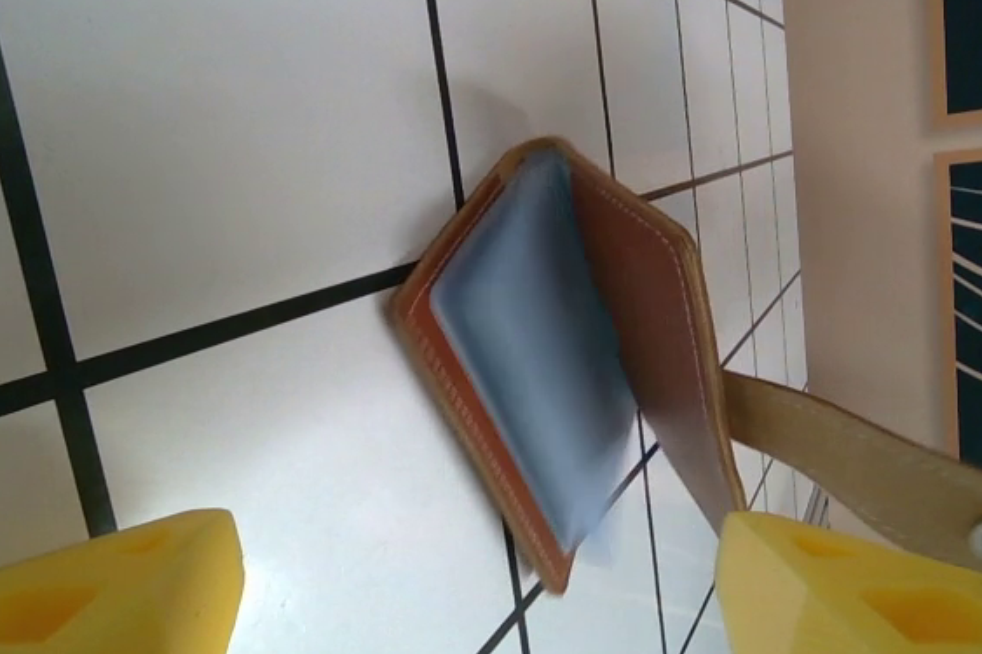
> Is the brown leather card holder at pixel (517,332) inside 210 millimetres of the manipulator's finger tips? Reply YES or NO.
YES.
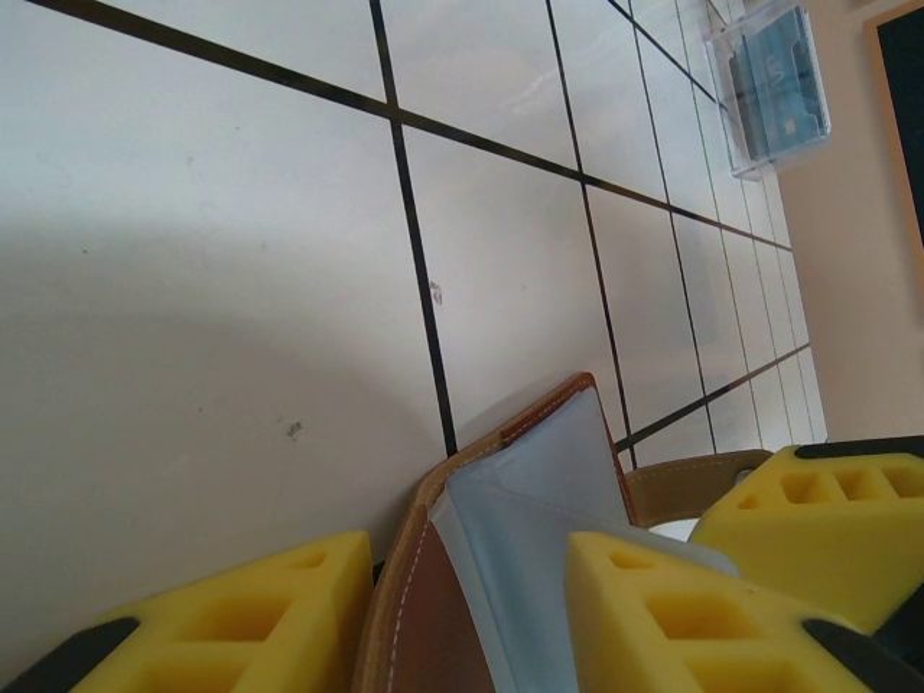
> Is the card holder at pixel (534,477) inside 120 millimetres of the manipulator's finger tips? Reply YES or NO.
YES.
